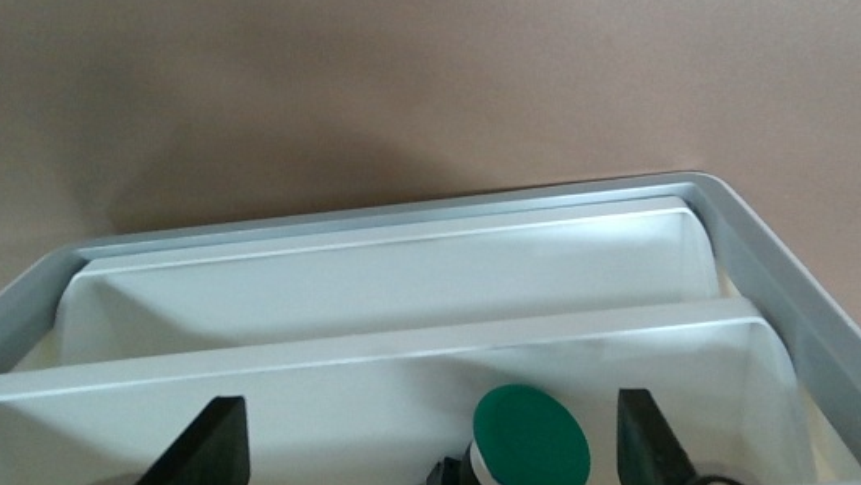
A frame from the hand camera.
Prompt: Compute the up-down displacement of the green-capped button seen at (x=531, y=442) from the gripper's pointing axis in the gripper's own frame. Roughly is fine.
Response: 0.02 m down

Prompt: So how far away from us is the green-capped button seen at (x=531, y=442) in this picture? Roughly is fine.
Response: 0.18 m

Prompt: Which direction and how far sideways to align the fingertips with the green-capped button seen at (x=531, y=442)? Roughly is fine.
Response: 0.03 m right

